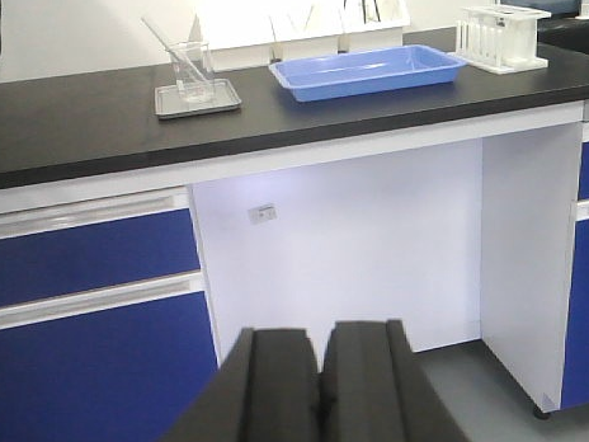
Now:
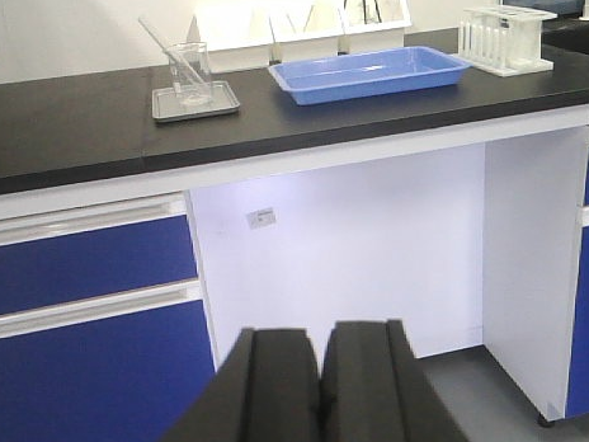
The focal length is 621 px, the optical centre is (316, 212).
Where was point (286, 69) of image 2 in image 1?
[286, 67]
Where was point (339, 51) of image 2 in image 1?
[339, 50]
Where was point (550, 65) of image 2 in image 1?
[545, 63]
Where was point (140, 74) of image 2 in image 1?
[143, 72]
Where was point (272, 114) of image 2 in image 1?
[273, 111]
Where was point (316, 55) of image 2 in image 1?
[317, 53]
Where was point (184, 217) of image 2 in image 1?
[187, 211]
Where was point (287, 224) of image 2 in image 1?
[288, 219]
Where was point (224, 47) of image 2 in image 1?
[225, 46]
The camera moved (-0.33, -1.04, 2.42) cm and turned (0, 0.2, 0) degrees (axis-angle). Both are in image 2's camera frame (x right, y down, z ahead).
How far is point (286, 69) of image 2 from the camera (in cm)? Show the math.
Match in image 1: (286, 67)
Lens distortion: small
Corrected for the turn = (286, 67) rotated by (0, -0.2, 0) degrees = (284, 67)
Disparity in x = 284 - 286 = -2 px, too small to triangulate
Depth by eye ≈ 123.1 cm
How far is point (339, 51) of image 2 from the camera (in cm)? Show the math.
Match in image 1: (339, 50)
Lens distortion: small
Corrected for the turn = (339, 50) rotated by (0, -0.2, 0) degrees = (337, 50)
Disparity in x = 337 - 339 = -2 px, too small to triangulate
Depth by eye ≈ 142.7 cm
